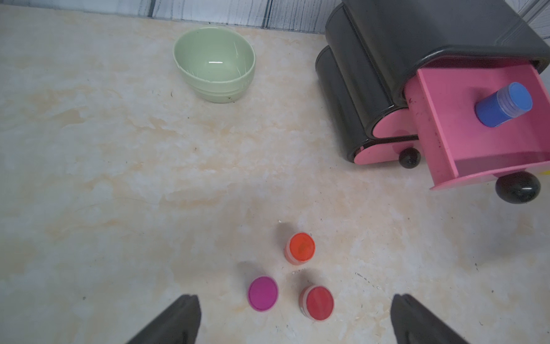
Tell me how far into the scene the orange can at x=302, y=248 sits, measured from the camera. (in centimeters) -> Around 23.2 centimeters.
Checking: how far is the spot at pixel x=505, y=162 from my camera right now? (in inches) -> The spot at pixel x=505, y=162 sits about 8.2 inches away.
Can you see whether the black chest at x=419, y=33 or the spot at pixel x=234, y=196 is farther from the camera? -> It's the spot at pixel x=234, y=196.
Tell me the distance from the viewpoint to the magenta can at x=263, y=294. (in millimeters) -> It's about 210 millimeters away.
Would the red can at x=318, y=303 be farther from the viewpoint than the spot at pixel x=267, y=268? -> no
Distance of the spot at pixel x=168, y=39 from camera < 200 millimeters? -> no
